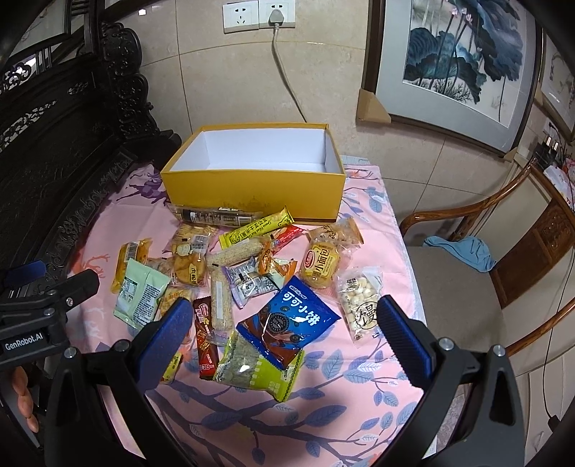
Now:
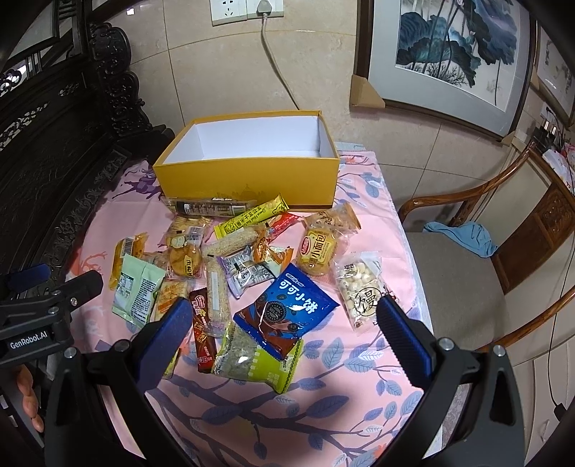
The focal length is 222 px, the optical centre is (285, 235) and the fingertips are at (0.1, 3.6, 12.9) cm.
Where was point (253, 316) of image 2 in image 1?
[257, 326]
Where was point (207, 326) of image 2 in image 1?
[210, 334]
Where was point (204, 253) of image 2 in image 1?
[209, 262]
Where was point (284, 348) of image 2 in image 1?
[285, 358]
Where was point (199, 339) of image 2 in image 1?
[201, 347]
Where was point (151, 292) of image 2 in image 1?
[154, 298]
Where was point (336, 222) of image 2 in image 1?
[340, 236]
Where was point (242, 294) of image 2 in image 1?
[245, 304]
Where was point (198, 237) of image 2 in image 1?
[203, 246]
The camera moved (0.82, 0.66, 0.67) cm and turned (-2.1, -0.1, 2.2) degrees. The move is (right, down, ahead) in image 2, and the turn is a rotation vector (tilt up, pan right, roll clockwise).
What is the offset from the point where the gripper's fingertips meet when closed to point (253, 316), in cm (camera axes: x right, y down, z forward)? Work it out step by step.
Same point in image 1: (257, 326)
Lens distortion: small
Corrected for the turn = (257, 326) rotated by (2.1, 0.1, -2.2) degrees = (261, 318)
Parallax in x = 261 - 253 = 8 px, too small to triangulate
Estimated depth ≈ 26.9 cm
Right of the camera ≈ -4.0 cm
Down from the camera ≈ 10.4 cm
From the fingertips = (right, down, depth) - fingertips = (-4.0, 10.4, 26.9) - (0.1, 3.6, 12.9) = (-4.1, 6.8, 14.0) cm
Would closing now pinch that exact spot? no
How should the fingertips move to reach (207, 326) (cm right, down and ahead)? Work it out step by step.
Same point in image 1: (210, 334)
Lens distortion: too large to triangulate
Estimated depth ≈ 27.2 cm
Right of the camera ≈ -10.7 cm
Down from the camera ≈ 12.4 cm
From the fingertips = (right, down, depth) - fingertips = (-10.7, 12.4, 27.2) - (0.1, 3.6, 12.9) = (-10.8, 8.8, 14.3) cm
Would closing now pinch that exact spot? no
